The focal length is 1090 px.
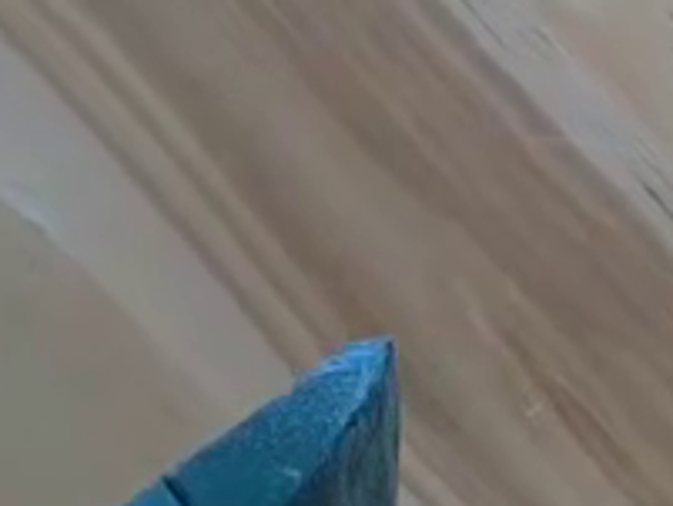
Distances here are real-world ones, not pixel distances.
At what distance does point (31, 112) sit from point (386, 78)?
0.058m

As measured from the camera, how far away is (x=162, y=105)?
7.40 inches

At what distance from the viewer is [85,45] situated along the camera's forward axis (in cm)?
18.6

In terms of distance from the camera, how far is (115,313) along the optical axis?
7.39 inches

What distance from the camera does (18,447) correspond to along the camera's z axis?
0.611 ft

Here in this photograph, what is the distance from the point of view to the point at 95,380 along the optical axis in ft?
0.615

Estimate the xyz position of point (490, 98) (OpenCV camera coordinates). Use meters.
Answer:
(0.028, -0.028, 0.194)

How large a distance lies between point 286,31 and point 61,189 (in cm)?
4.5

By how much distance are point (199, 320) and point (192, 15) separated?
0.051 meters

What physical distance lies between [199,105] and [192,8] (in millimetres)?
16

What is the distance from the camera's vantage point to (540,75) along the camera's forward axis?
195 millimetres

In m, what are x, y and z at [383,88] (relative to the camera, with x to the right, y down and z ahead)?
(0.009, -0.029, 0.192)

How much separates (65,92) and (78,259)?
0.027m

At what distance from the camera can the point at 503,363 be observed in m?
0.195

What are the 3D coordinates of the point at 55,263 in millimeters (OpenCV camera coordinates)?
(-44, 1, 186)

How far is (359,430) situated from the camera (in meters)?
0.088

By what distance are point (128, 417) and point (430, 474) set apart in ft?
0.170

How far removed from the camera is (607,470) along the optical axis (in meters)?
0.198
